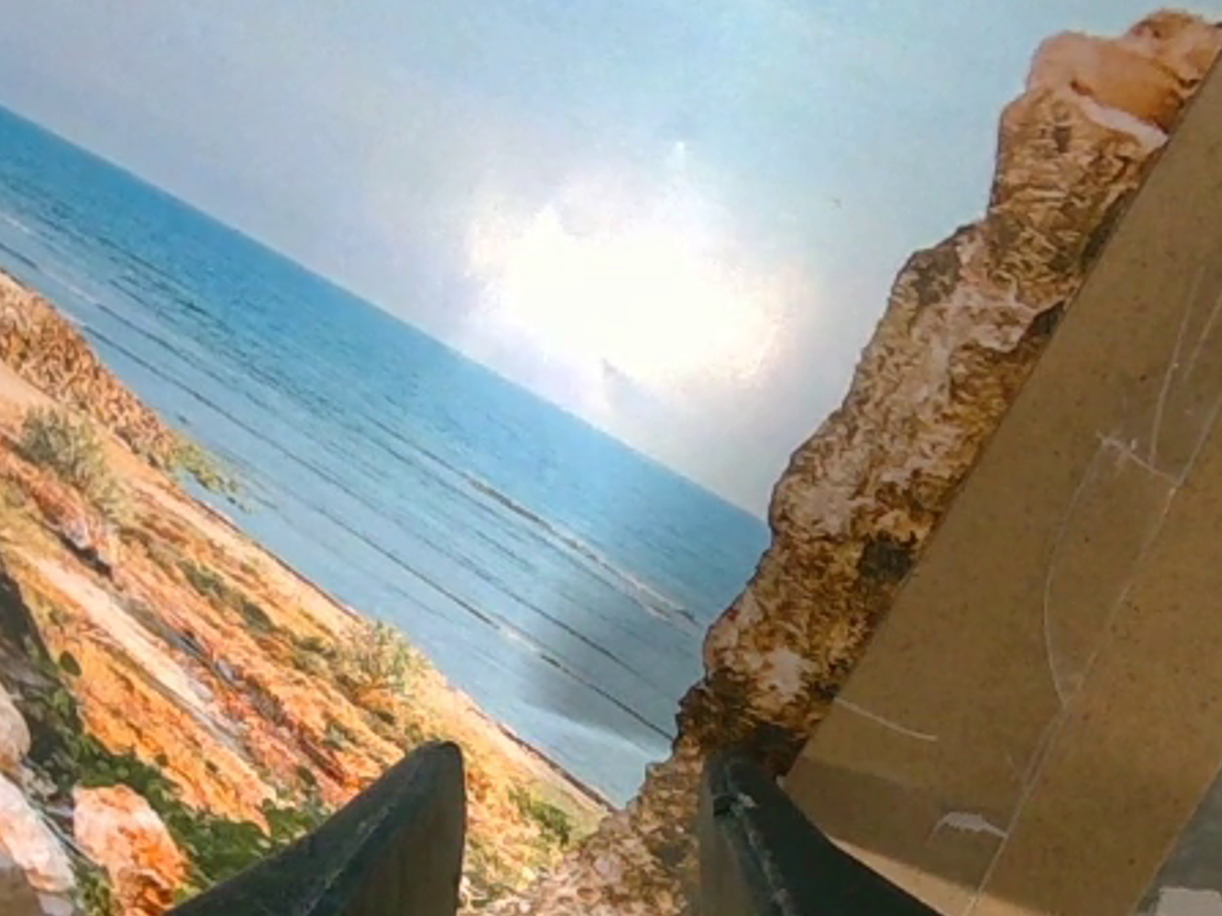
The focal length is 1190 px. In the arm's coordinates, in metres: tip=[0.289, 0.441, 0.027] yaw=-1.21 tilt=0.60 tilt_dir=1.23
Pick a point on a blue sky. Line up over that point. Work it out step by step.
Blue sky: at (627, 168)
Where the gripper would land: (625, 724)
Gap right in the image ≈ 0.002 m
Gap up in the image ≈ 0.070 m
Image right, in the arm's axes = (cos(yaw), sin(yaw)) = (cos(-1.21), sin(-1.21)) = (0.353, -0.936)
Image up, in the arm's axes = (-sin(yaw), cos(yaw)) = (0.936, 0.353)
Move = gap right * image right + gap up * image up = 0.002 * (0.353, -0.936) + 0.070 * (0.936, 0.353) = (0.066, 0.023) m
Goal = tip + move = (0.289, 0.441) + (0.066, 0.023) = (0.355, 0.464) m
Distance to move = sqrt(0.066^2 + 0.023^2) = 0.070 m
Already lined up (within 0.02 m)? 0.070 >= 0.02, so no
